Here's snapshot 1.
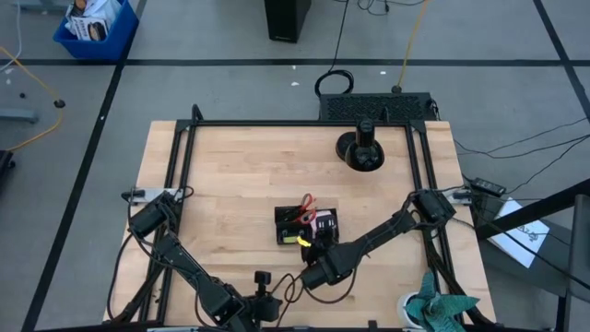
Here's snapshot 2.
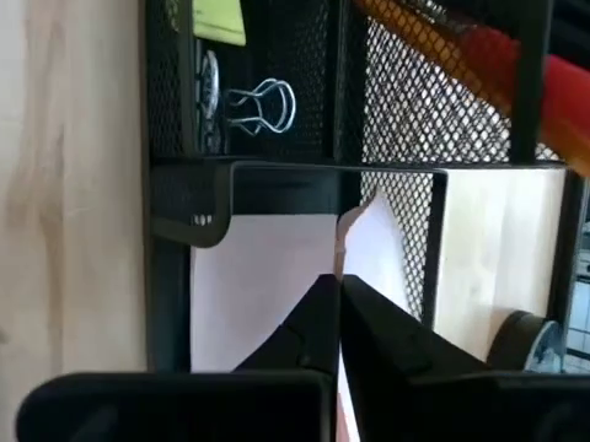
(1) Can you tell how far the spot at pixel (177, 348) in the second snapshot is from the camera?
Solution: roughly 15.0 centimetres
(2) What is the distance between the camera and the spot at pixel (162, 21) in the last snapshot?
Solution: roughly 12.0 centimetres
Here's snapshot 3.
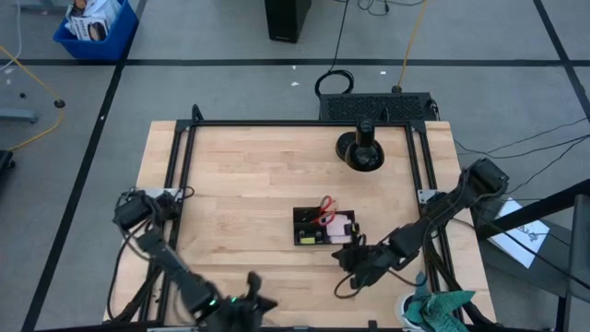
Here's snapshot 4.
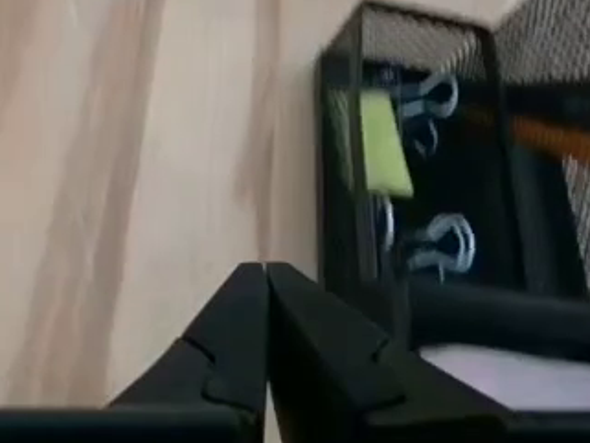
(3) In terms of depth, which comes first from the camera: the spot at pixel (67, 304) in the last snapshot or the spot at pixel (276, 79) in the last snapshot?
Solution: the spot at pixel (67, 304) in the last snapshot
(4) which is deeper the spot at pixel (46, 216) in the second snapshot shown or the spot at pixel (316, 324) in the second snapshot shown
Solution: the spot at pixel (46, 216) in the second snapshot shown
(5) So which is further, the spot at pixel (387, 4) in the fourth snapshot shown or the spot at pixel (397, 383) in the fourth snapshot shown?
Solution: the spot at pixel (387, 4) in the fourth snapshot shown
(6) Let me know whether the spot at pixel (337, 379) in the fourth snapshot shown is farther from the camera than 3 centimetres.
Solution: yes
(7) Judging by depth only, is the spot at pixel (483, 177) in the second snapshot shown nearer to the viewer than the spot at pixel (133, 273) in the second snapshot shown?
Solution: no
